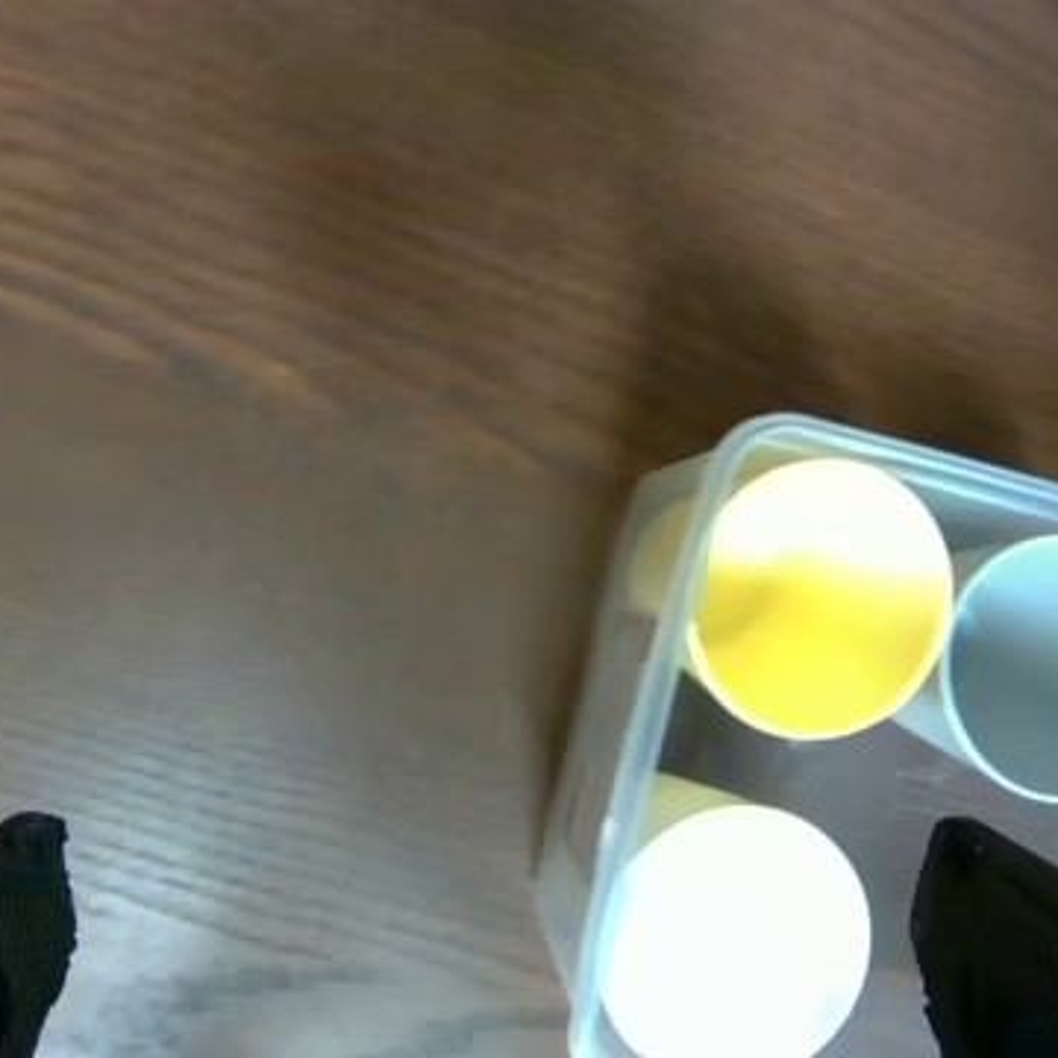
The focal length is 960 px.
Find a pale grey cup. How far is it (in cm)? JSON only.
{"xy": [1050, 700], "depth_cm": 30.7}
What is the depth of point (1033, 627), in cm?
31.3
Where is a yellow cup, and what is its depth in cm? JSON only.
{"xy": [821, 612], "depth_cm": 31.0}
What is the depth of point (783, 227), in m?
0.349
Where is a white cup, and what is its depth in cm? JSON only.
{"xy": [739, 959], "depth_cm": 25.5}
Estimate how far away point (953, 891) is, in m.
0.084
